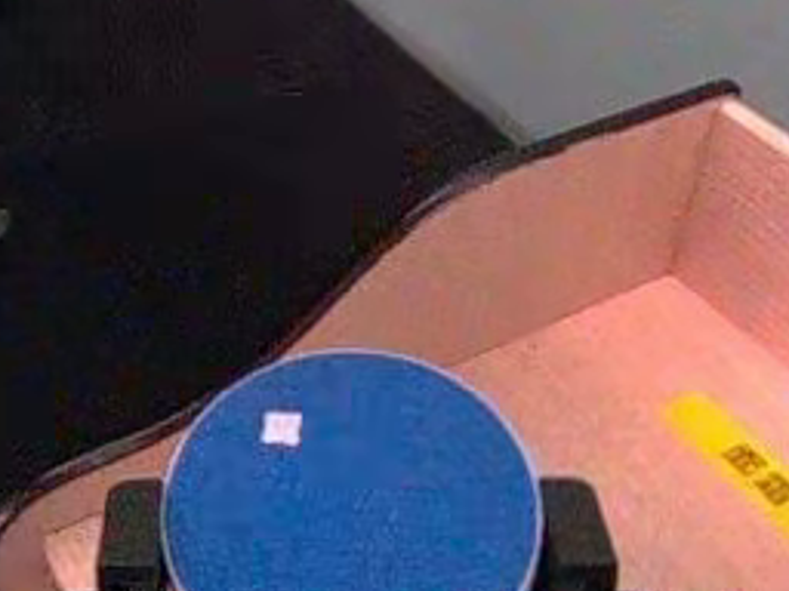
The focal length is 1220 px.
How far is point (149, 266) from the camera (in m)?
0.442
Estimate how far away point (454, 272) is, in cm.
26.7
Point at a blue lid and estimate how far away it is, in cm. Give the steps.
Pixel: (349, 518)
Edge pixels: (161, 521), (540, 521)
Apparent span = 540 − 161 = 379 px
True span ≈ 4.6 cm
Depth = focal length × true span / apparent span = 1220 × 4.6 / 379 = 14.8 cm
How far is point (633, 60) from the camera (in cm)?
44.1
